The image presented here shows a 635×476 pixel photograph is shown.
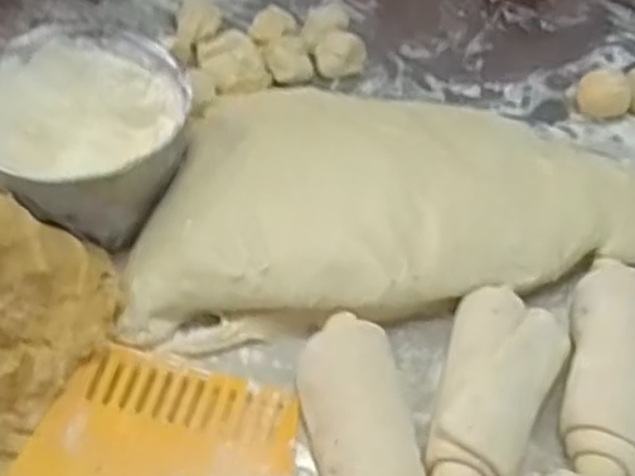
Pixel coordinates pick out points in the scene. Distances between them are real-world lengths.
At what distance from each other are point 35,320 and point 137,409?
0.09 m

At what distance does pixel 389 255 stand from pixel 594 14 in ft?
1.37

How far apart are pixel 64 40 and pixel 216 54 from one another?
14.3cm

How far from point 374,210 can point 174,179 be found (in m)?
0.15

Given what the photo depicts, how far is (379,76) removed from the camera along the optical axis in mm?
757

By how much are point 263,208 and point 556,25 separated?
40.5 centimetres

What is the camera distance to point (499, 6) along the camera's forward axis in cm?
83.0

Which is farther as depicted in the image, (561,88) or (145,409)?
(561,88)

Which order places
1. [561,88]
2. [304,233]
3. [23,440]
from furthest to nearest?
[561,88] → [304,233] → [23,440]

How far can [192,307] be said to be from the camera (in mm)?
572

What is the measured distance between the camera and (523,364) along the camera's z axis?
1.701ft

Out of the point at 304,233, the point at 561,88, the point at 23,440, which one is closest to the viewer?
the point at 23,440

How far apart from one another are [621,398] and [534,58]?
38.0 cm

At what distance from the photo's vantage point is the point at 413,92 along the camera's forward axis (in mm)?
743

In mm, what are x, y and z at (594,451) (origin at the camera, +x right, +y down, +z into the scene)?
(170, 132, 495)

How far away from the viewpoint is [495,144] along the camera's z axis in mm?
632

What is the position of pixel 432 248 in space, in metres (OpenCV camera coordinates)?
(0.079, 0.007, 0.564)

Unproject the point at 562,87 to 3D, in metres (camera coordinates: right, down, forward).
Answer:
(0.224, -0.138, 0.753)

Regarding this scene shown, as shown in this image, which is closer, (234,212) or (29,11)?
(234,212)

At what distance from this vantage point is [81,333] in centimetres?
52.6

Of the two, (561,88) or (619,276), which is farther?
(561,88)

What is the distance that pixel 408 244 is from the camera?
566mm

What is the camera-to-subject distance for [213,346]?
0.57 metres
